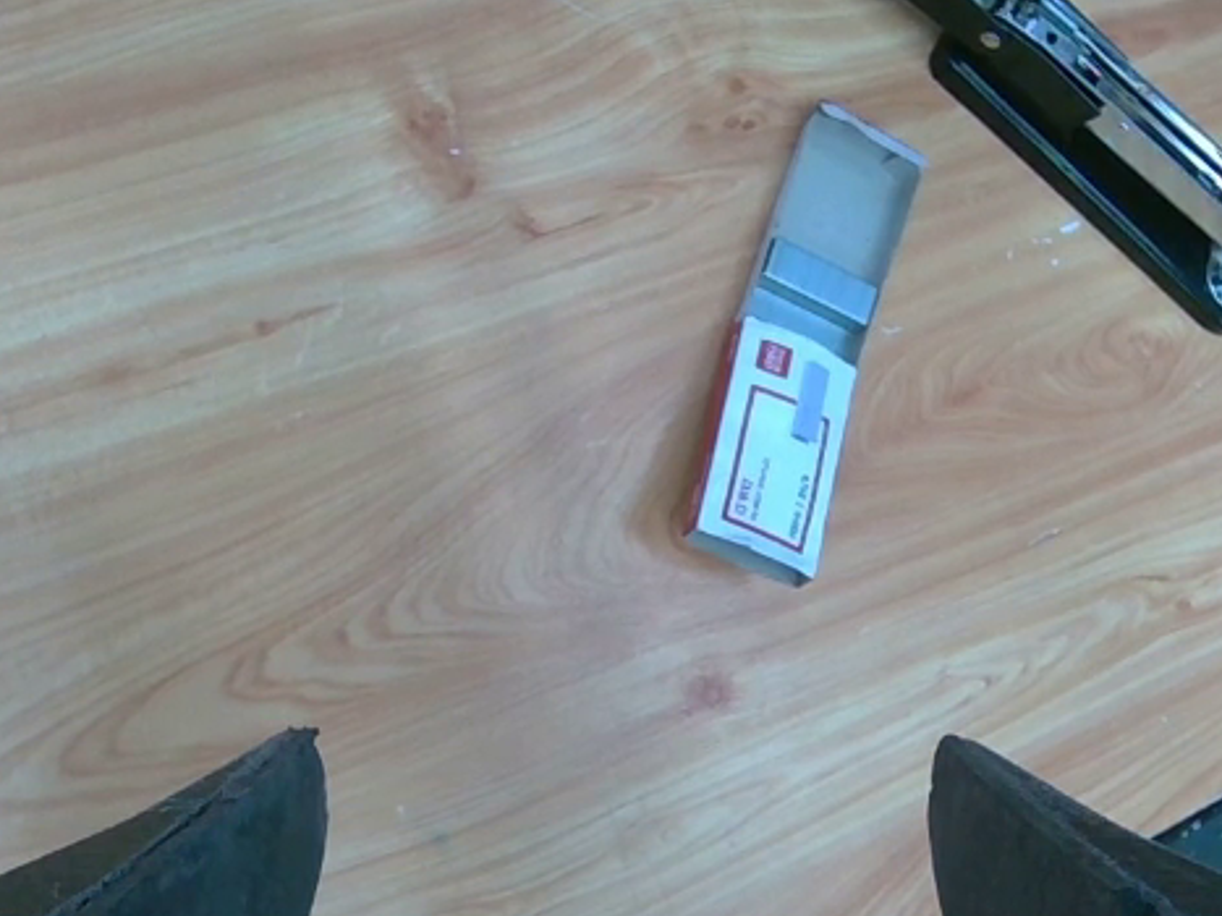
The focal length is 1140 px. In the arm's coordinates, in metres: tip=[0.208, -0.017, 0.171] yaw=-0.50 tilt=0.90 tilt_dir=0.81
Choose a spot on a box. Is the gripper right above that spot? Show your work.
Box: at (757, 516)
Spot straight below the gripper: (431, 670)
Gap right in the picture ~ 0.083 m
Gap up in the picture ~ 0.043 m
Picture right, in the arm's axes = (cos(yaw), sin(yaw)) = (cos(-0.50), sin(-0.50)) = (0.878, -0.479)
Picture up, in the arm's axes = (-sin(yaw), cos(yaw)) = (0.479, 0.878)
Move = gap right * picture right + gap up * picture up = 0.083 * (0.878, -0.479) + 0.043 * (0.479, 0.878) = (0.093, -0.002) m
Goal = tip + move = (0.208, -0.017) + (0.093, -0.002) = (0.301, -0.019) m
Distance to move = sqrt(0.093**2 + (-0.002)**2) = 0.093 m
Lined up (within 0.02 m)? 0.093 >= 0.02, so no
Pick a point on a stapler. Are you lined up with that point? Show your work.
Stapler: at (1027, 64)
Spot straight below the gripper: (431, 670)
Gap right in the picture ~ 0.172 m
Gap up in the picture ~ 0.182 m
Picture right, in the arm's axes = (cos(yaw), sin(yaw)) = (cos(-0.50), sin(-0.50)) = (0.878, -0.479)
Picture up, in the arm's axes = (-sin(yaw), cos(yaw)) = (0.479, 0.878)
Move = gap right * picture right + gap up * picture up = 0.172 * (0.878, -0.479) + 0.182 * (0.479, 0.878) = (0.238, 0.077) m
Goal = tip + move = (0.208, -0.017) + (0.238, 0.077) = (0.446, 0.060) m
Distance to move = sqrt(0.238**2 + 0.077**2) = 0.250 m
Lined up (within 0.02 m)? 0.250 >= 0.02, so no
